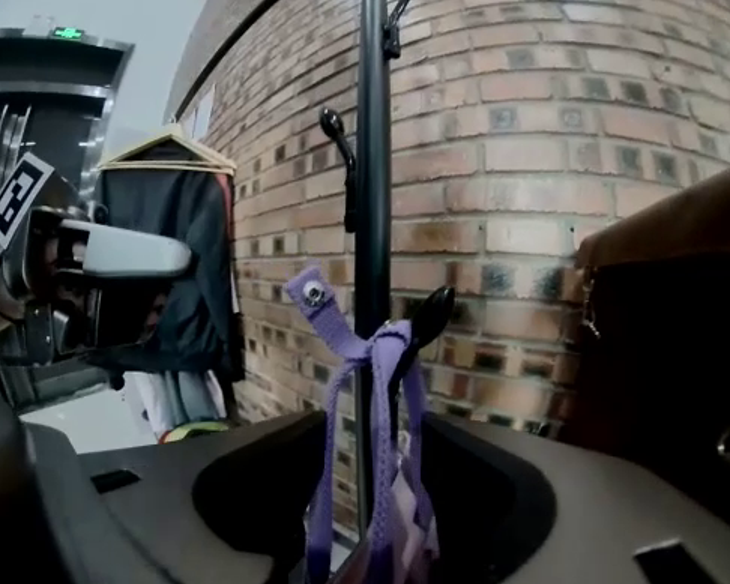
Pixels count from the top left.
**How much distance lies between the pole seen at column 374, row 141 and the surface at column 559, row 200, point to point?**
around 11 in

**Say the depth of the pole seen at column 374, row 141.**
around 5 in

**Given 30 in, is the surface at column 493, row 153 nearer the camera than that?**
yes

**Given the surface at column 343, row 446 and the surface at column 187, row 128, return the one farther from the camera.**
the surface at column 187, row 128

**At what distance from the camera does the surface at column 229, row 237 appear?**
around 26 in

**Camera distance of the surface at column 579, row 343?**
around 10 in

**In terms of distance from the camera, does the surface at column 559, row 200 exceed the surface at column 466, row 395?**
no

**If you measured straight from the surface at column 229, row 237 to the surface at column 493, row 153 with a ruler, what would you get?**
around 29 in

